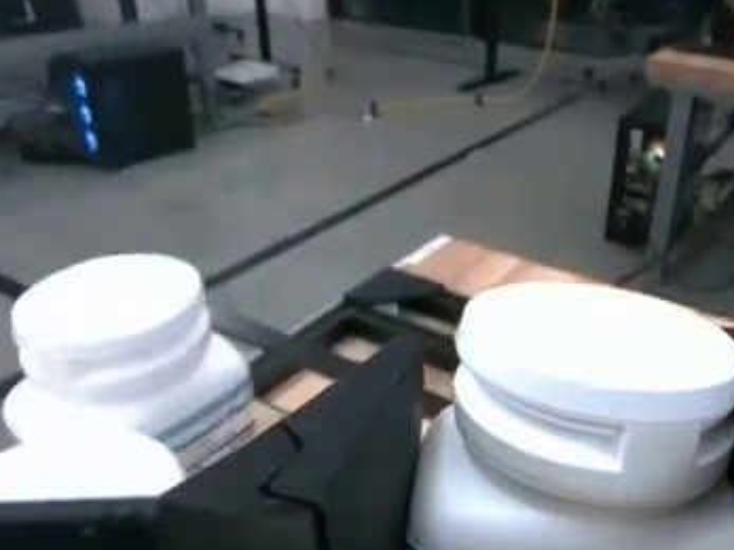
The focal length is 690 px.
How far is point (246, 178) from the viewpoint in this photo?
3062 millimetres

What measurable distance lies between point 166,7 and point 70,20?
1.592 ft

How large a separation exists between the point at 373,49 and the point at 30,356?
512.4 centimetres

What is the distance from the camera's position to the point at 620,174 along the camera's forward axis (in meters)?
2.328

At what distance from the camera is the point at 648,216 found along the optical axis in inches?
90.93

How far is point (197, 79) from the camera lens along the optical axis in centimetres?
367.5

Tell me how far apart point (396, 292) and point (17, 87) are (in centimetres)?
351.5

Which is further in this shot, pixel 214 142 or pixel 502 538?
pixel 214 142

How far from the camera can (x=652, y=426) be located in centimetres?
7.5

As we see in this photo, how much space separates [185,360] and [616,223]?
2420mm

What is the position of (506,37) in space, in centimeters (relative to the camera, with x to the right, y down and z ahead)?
(91.1, -155.5, 433.6)

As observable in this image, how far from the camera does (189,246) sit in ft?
8.207

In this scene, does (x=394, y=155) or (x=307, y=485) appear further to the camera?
(x=394, y=155)

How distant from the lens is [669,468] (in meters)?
0.077

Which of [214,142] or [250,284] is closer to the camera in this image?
[250,284]

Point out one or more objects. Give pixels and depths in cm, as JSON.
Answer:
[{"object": "white round-capped bottle", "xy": [586, 432], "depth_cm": 7.8}]

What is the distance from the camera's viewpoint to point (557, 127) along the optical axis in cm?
361.6

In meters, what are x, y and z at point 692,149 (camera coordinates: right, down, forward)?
(0.838, -0.325, 1.641)
